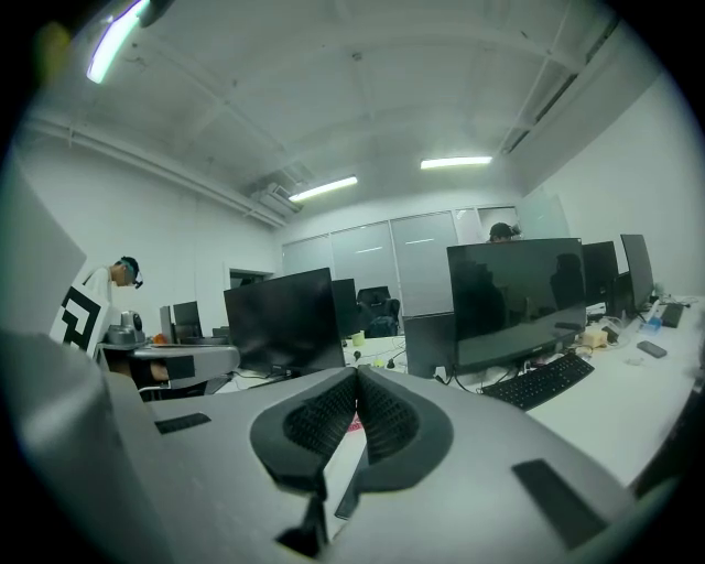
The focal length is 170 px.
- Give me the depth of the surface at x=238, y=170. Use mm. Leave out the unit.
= 2489
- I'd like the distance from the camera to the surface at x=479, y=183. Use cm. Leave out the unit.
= 279.7
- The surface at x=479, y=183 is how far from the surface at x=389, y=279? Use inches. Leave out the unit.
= 115.5
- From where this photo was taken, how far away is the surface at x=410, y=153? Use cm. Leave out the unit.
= 287.7
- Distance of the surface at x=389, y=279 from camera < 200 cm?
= no
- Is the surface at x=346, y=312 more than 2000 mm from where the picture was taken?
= no
